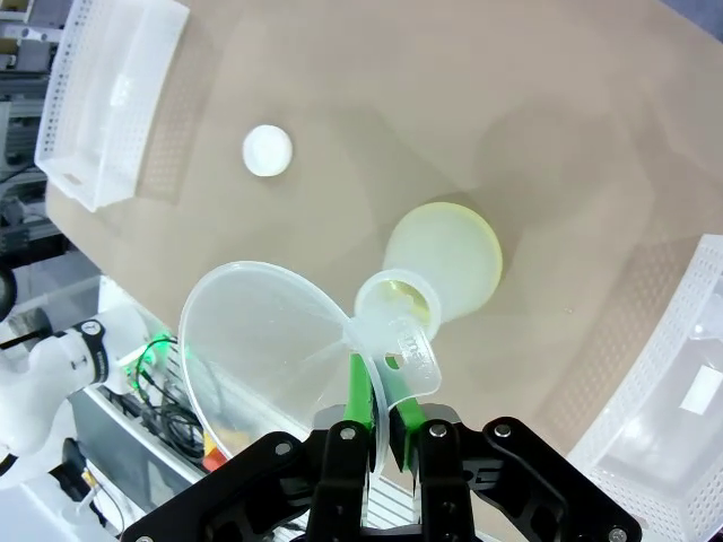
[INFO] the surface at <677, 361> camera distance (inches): 12.0
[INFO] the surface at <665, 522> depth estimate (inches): 11.7
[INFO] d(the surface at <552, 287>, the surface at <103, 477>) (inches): 48.9
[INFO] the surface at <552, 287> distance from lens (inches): 13.4
